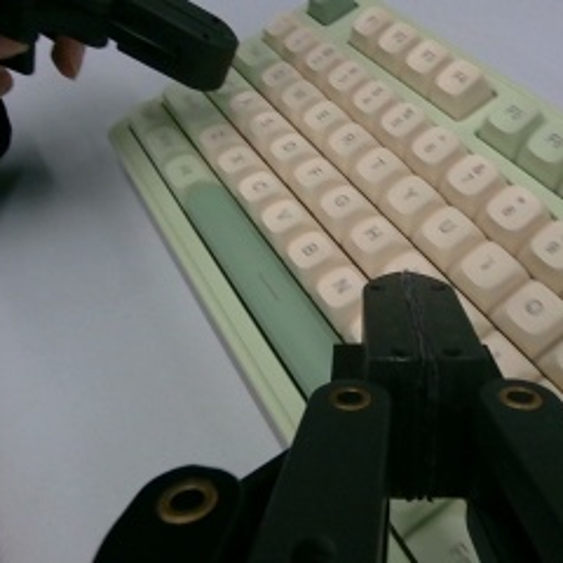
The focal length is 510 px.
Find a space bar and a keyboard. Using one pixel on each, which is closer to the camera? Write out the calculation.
Space bar: pixel (301, 336), depth: about 15.4 cm
Keyboard: pixel (367, 163), depth: about 18.4 cm
Compare the depths: 15.4 < 18.4
Closer to the camera: space bar
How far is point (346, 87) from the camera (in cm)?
20.5
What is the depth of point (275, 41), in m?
0.238
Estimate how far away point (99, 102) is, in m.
0.291
